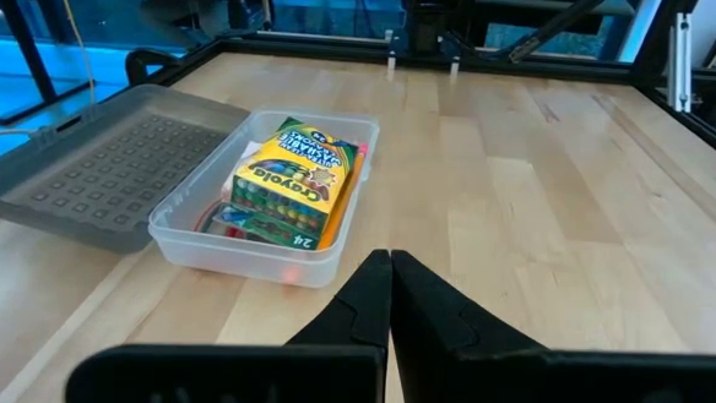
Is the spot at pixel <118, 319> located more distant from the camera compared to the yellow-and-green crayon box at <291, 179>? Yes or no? no
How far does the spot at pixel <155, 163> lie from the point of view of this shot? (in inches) about 15.2 inches
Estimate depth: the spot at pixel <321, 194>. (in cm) about 29.0 centimeters
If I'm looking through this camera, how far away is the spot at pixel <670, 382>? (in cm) about 3.5 centimeters
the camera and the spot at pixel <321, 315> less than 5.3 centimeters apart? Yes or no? no
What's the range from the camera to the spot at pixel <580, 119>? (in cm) about 53.4 centimeters
